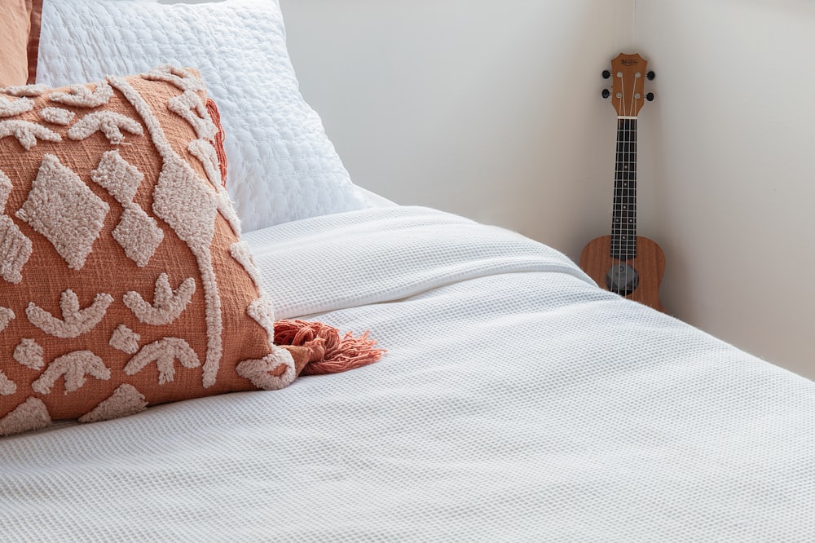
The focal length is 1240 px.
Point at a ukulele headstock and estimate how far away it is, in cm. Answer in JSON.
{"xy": [628, 84], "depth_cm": 222.8}
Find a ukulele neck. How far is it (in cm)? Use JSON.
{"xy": [624, 192], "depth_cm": 224.2}
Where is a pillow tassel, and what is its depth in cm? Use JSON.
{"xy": [327, 346], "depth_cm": 137.8}
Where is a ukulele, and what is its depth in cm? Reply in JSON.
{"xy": [624, 246], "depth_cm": 224.9}
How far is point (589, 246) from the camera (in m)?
2.299
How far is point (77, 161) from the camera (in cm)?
129.0
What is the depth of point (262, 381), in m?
1.342
